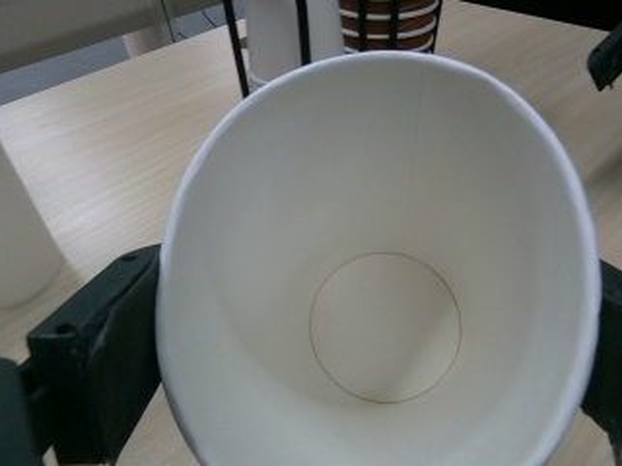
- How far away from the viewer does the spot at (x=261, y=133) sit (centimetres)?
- Seen from the camera, the spot at (x=261, y=133) lies at a depth of 8.7 cm.
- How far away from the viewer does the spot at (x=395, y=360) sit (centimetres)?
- Seen from the camera, the spot at (x=395, y=360) lies at a depth of 11.3 cm.
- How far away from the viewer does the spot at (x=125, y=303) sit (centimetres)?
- Seen from the camera, the spot at (x=125, y=303) lies at a depth of 6.6 cm.
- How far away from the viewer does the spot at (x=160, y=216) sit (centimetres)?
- Seen from the camera, the spot at (x=160, y=216) lies at a depth of 28.7 cm.
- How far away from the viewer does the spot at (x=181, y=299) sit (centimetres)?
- Seen from the camera, the spot at (x=181, y=299) lies at a depth of 7.8 cm.
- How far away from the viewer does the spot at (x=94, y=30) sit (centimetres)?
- Seen from the camera, the spot at (x=94, y=30) lies at a depth of 135.4 cm.
